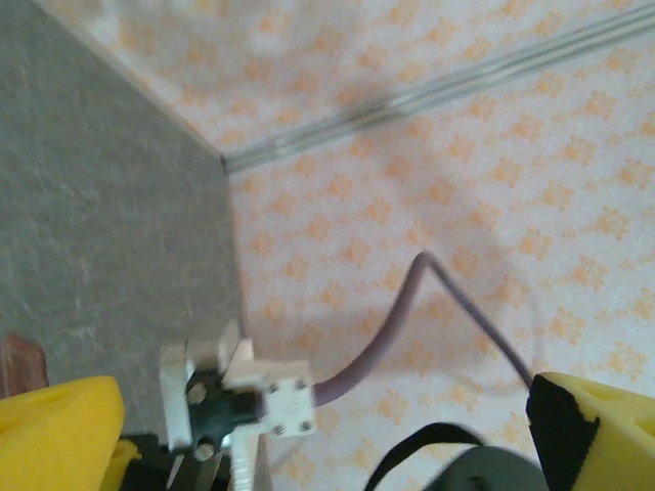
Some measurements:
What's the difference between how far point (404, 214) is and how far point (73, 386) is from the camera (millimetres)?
685mm
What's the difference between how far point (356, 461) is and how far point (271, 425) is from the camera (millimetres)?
554mm
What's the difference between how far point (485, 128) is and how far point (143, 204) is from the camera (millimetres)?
222mm
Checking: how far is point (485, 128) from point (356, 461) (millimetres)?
649mm
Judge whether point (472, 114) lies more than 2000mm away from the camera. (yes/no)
no
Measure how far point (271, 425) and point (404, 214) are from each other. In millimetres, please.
672mm
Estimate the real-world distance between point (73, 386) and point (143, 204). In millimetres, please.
504mm
